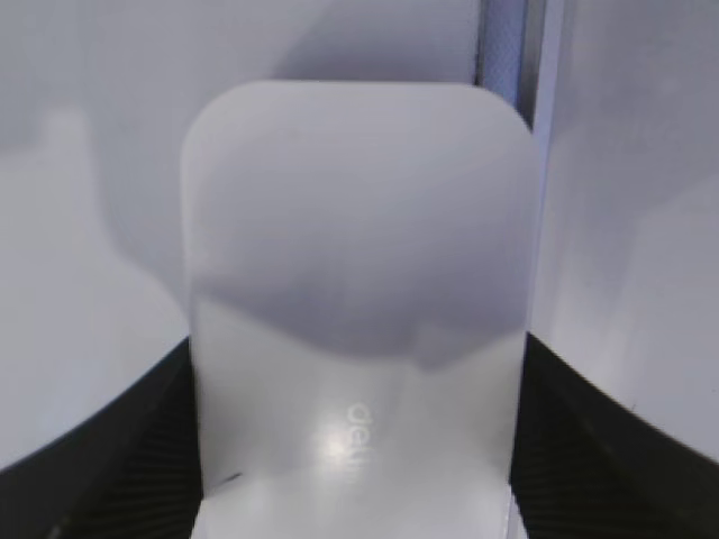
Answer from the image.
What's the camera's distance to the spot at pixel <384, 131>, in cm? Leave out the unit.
9.1

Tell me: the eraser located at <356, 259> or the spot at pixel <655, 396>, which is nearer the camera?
eraser located at <356, 259>

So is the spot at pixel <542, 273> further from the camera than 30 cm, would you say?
No

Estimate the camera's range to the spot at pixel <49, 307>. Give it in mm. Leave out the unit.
127

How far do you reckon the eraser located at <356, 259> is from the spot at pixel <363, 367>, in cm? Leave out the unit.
2.0

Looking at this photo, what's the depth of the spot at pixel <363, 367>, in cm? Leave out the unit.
10.0

